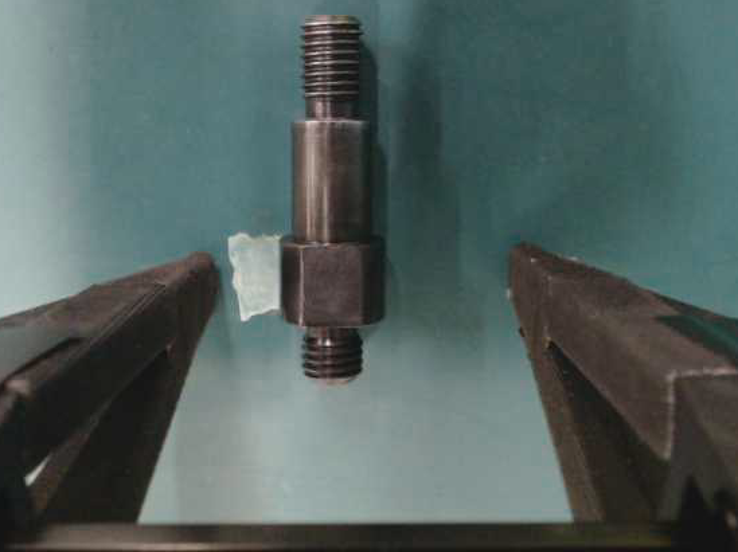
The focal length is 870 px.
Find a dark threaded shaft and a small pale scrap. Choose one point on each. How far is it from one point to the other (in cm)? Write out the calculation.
Dark threaded shaft: at (332, 349), depth ≈ 15.8 cm
Small pale scrap: at (254, 255), depth ≈ 16.8 cm
Offset in the image plane ≈ 2.3 cm
Depth offset = 16.8 - 15.8 = 1.0 cm
Straight-line distance = sqrt(offset in the image plane^2 + depth offset^2) = sqrt(2.3^2 + 1.0^2) = 2.5 cm
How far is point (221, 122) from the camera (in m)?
0.16
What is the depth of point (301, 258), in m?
0.15
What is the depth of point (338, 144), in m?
0.15
